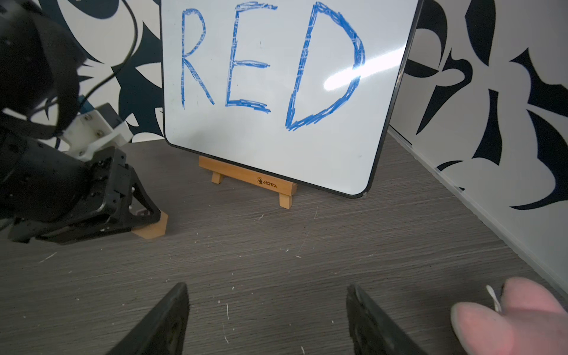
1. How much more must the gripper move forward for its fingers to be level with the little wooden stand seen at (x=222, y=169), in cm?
26.5 cm.
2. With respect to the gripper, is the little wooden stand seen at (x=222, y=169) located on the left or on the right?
Left.
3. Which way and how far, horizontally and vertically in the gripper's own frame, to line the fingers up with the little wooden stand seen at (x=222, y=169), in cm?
Left 9.8 cm; down 5.8 cm.
